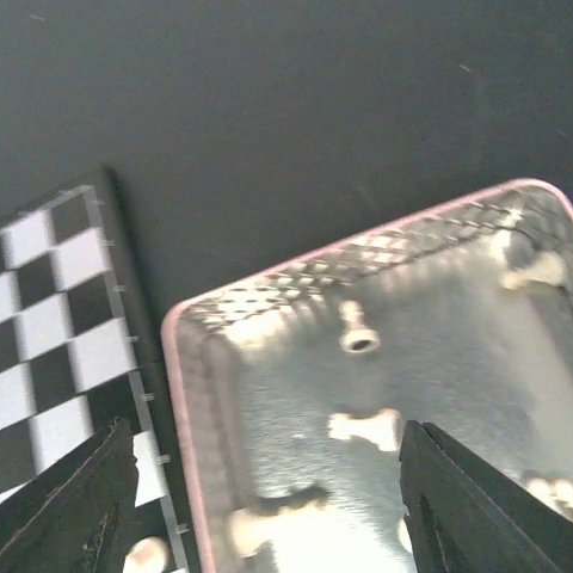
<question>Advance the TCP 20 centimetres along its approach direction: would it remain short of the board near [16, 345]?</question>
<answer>nope</answer>
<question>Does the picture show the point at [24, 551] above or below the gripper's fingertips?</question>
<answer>below</answer>
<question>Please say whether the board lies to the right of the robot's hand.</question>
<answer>nope</answer>
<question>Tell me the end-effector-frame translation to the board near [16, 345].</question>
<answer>left 14.5 centimetres, down 7.7 centimetres and forward 15.5 centimetres</answer>
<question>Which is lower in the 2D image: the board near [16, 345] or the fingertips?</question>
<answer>the fingertips</answer>
